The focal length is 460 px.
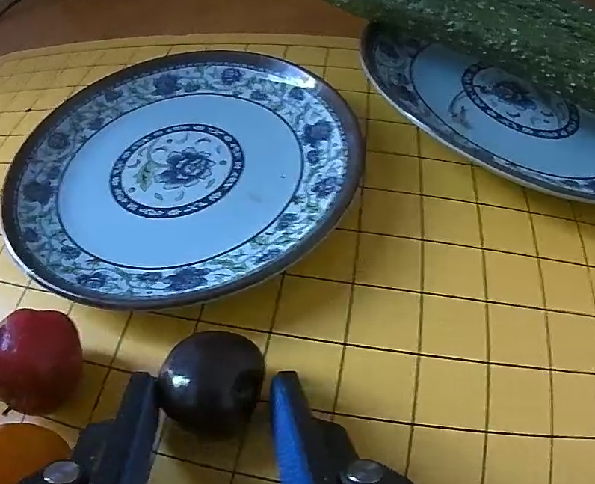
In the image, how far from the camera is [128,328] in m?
0.142

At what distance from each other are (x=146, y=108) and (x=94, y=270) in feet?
0.321

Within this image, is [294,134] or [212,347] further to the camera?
[294,134]

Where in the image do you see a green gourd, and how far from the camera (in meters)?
[537, 40], 0.174 meters

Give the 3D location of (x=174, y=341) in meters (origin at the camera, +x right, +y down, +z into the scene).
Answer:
(-0.039, 0.032, 0.140)

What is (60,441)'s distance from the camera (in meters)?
0.097

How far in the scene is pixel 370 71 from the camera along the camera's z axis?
196mm

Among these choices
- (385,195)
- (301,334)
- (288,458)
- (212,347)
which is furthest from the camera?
(385,195)

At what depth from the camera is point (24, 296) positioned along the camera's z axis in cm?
14.9

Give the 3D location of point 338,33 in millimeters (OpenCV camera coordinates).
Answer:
(30, -129, 266)

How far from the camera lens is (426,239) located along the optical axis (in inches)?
6.44

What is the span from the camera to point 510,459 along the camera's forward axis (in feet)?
0.376

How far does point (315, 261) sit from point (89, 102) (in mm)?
140

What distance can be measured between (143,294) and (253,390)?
49 mm

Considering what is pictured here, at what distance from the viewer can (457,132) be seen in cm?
19.1

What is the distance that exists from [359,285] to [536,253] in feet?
0.238

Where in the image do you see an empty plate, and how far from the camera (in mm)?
(42, 182), 176 mm

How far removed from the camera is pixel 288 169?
17.9 centimetres

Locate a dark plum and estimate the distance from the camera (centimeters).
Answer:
[211, 381], 10.7 centimeters

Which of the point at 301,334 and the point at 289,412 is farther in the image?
the point at 301,334
